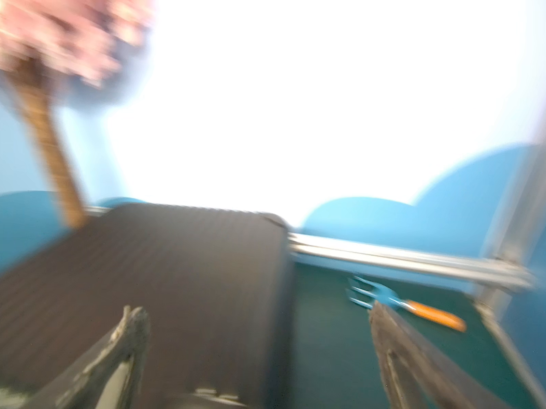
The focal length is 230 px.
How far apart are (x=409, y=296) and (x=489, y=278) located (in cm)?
13.9

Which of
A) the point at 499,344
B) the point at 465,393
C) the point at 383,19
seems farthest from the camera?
the point at 499,344

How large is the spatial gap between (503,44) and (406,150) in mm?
174

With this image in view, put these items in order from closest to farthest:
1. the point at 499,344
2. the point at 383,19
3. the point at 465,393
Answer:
the point at 465,393, the point at 383,19, the point at 499,344

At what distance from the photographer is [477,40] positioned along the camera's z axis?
14.28 inches

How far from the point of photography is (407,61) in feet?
1.27

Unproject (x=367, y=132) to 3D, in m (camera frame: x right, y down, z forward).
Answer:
(0.172, -0.125, 0.444)

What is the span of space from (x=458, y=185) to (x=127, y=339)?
56.4 cm

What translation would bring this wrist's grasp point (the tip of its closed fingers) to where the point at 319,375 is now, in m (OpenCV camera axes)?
(0.086, 0.225, 0.314)

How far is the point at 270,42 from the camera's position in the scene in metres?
0.41

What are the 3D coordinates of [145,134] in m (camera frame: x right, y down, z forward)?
(-0.311, -0.159, 0.528)

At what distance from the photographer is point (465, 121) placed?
1.357ft

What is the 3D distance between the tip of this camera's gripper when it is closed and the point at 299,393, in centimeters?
37.5

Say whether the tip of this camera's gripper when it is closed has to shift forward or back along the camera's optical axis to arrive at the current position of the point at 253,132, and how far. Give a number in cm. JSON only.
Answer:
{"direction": "forward", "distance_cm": 38.8}

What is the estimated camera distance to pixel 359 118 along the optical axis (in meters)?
0.44

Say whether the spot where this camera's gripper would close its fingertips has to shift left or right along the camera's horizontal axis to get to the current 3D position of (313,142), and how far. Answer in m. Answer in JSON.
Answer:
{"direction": "right", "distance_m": 0.088}

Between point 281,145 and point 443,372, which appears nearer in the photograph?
point 443,372

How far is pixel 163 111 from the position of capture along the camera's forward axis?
499 mm

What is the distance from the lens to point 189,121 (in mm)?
499

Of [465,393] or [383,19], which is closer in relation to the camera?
[465,393]

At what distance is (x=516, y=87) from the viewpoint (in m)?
0.39

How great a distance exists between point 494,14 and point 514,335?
49.7 centimetres

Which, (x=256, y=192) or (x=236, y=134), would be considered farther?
(x=256, y=192)

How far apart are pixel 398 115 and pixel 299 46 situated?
0.20 m

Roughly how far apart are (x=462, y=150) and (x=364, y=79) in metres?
0.21

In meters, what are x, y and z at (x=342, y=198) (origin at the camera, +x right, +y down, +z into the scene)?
(0.148, -0.012, 0.516)

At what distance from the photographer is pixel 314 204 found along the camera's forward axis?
1.744 ft
